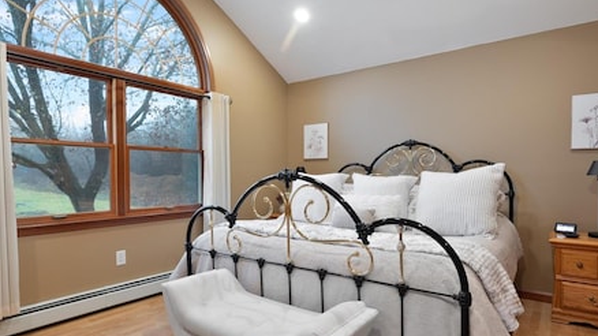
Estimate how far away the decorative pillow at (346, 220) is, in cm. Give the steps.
Opposite edges: (331, 215), (374, 219)
Real size ≈ 31.3 cm
Size in pixels = √((374 − 331)² + (219 − 215)²) = 43 px
Focal length ≈ 360 px
Depth = focal length × real size ÷ size in pixels = 360 × 31.3 ÷ 43 = 262.0 cm
